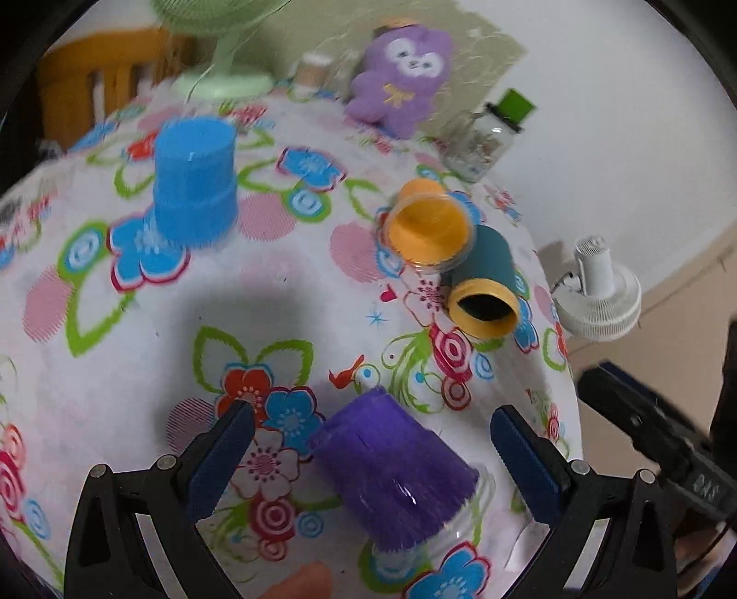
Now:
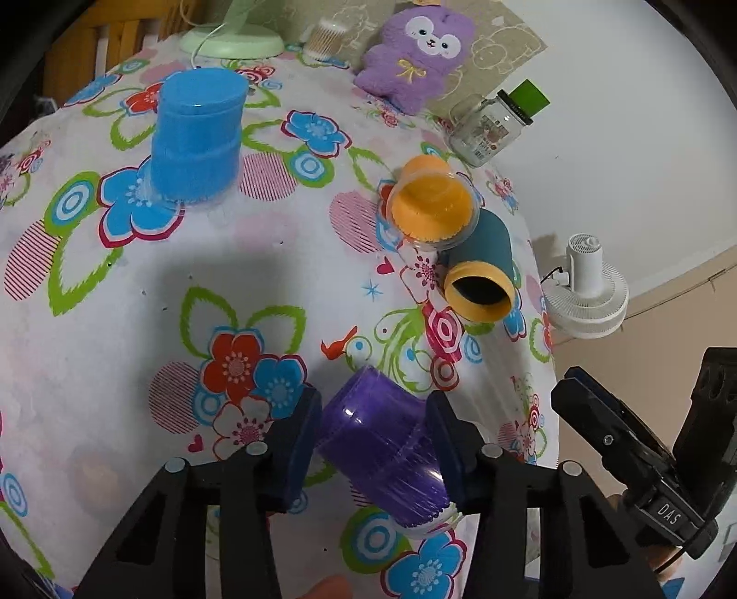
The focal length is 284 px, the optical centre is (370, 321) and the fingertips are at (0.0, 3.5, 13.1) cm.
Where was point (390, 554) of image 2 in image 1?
[410, 573]
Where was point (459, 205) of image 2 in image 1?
[455, 225]
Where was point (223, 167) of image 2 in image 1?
[222, 212]
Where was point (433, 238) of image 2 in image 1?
[434, 260]
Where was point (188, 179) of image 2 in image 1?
[190, 225]
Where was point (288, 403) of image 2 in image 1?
[300, 432]
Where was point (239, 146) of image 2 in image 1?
[236, 190]
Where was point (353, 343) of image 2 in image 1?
[361, 371]
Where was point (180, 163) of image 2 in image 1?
[181, 211]
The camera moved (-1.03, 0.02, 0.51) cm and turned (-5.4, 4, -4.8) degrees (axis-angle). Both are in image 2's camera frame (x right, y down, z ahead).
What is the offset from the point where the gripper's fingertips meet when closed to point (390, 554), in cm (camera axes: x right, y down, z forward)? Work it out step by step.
Same point in image 1: (410, 573)
Lens distortion: too large to triangulate
Depth ≈ 14.5 cm
Right of the camera ≈ 1.3 cm
Down from the camera ≈ 15.8 cm
From the fingertips = (right, down, depth) - fingertips = (1.3, 15.8, 14.5) - (0.0, 3.5, 13.1) = (1.3, 12.3, 1.4) cm
Would closing now pinch that exact spot? no
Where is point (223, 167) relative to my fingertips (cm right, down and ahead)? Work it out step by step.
Same point in image 1: (222, 212)
Lens distortion: too large to triangulate
Depth ≈ 14.0 cm
Right of the camera ≈ -9.2 cm
Down from the camera ≈ -9.6 cm
From the fingertips = (right, down, depth) - fingertips = (-9.2, -9.6, 14.0) - (0.0, 3.5, 13.1) = (-9.2, -13.1, 0.9) cm
Would closing now pinch that exact spot? no
